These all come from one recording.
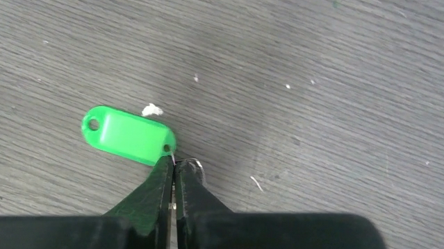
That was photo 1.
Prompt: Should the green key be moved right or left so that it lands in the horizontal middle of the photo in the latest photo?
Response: Right.

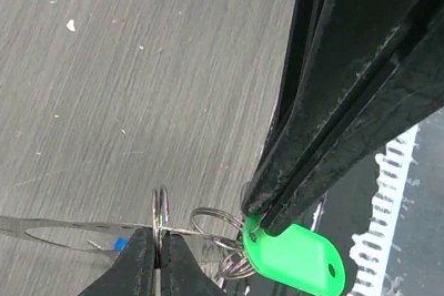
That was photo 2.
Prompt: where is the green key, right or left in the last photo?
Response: Right.

